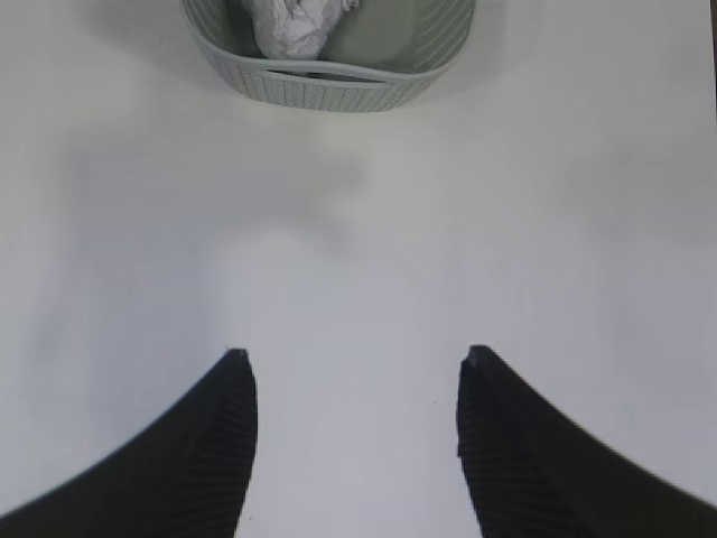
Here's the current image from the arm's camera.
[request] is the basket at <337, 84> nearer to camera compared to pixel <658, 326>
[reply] yes
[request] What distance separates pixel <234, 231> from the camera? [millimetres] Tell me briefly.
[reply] 348 millimeters.
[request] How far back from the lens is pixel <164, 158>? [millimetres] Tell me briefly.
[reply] 346 millimeters, roughly.
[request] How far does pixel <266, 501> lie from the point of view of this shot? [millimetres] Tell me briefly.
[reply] Roughly 335 millimeters.
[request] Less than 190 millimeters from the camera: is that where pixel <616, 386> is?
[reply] no
